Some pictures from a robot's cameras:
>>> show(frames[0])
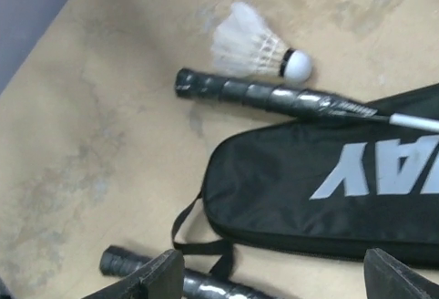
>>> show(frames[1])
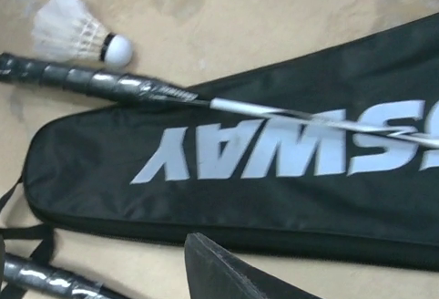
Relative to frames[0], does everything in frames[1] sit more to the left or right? Left
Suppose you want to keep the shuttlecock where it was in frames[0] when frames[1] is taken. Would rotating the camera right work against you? Yes
